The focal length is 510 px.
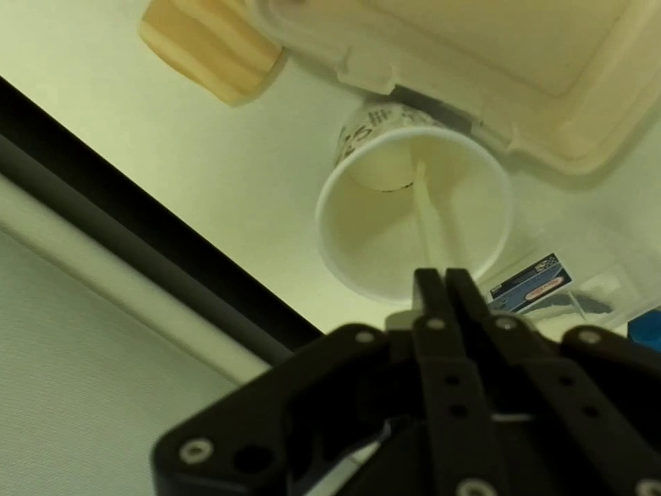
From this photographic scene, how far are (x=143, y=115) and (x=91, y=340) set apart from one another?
14.7cm

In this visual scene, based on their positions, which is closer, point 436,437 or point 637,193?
point 436,437

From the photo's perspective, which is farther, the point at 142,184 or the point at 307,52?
the point at 142,184

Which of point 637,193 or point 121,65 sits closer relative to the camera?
point 121,65

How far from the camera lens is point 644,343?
37.8 centimetres

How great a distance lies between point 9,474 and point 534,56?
1.169 ft

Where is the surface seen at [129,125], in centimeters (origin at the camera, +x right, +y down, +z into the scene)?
(-12.1, -7.4, 31.1)

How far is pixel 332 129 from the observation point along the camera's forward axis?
0.316 m

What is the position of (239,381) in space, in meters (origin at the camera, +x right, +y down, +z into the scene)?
(-0.075, 0.111, 0.422)

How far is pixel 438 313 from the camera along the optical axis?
0.436 feet

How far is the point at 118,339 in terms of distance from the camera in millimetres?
351

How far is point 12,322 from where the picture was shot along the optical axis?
29.8cm

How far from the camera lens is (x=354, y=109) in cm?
30.9

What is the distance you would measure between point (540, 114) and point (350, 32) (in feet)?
0.423

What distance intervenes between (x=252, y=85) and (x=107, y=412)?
213mm

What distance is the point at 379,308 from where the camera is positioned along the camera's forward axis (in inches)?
15.35

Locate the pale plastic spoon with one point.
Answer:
(430, 224)

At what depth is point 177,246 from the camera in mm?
697
